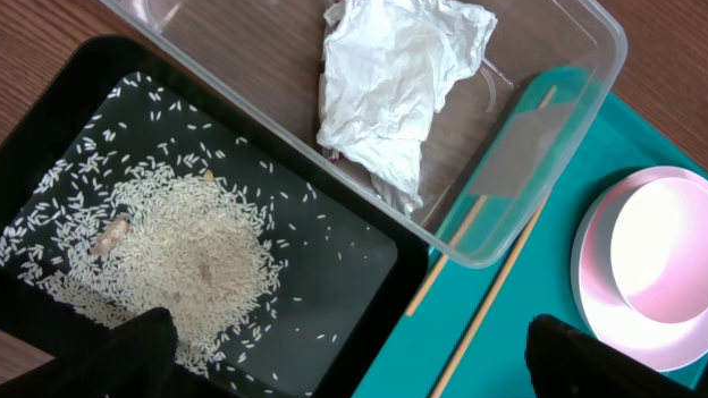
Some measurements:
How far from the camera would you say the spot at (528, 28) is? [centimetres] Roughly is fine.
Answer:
27 centimetres.
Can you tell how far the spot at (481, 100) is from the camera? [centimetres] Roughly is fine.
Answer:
32 centimetres.
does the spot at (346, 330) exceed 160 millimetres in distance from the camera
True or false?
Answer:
True.
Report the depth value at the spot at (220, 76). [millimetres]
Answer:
277 millimetres.
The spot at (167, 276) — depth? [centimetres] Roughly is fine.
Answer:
26 centimetres.
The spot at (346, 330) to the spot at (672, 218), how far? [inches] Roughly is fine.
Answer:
13 inches.
